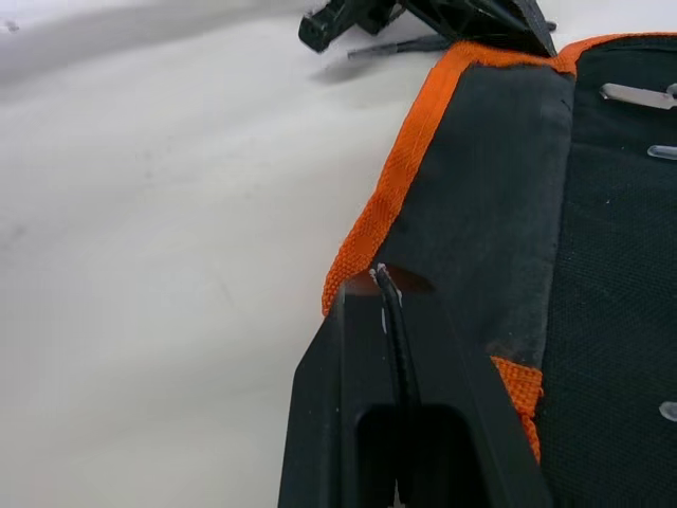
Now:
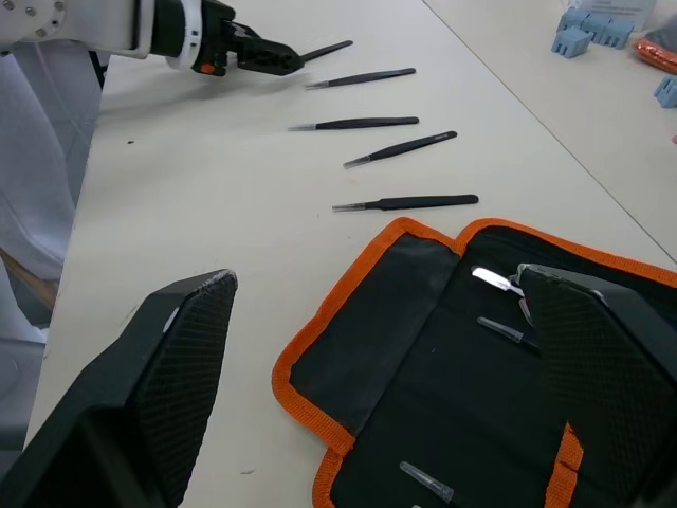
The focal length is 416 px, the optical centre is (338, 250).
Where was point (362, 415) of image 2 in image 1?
[532, 324]
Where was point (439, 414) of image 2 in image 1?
[673, 297]
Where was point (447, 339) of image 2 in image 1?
[616, 182]
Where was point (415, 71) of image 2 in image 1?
out of view
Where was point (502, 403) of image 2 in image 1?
out of view
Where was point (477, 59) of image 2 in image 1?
out of view
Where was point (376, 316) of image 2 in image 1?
[486, 163]
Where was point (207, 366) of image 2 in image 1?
on the gripper
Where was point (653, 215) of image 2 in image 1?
out of view
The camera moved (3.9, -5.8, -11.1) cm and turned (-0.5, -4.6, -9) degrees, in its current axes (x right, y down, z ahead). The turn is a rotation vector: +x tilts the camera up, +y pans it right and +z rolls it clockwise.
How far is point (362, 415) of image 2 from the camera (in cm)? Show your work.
Same point in image 1: (532, 324)
Lens distortion: small
Without the rotation = (532, 324) rotated by (0.5, 4.6, 9) degrees = (559, 356)
Shift in x = 559 - 362 = 197 px
Pixels from centre = 559 - 338 = 221 px
Depth = (focal length × move right - pixels from centre × move ahead) / shift = (416 × 3.9 - 221 × (-11.1)) / 197 = (1622.4 - (-2453.1)) / 197 = 4075.5 / 197 = 20.7 cm
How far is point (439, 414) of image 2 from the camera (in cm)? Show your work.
Same point in image 1: (673, 297)
Lens distortion: too large to triangulate
Depth by eye ≈ 20.7 cm
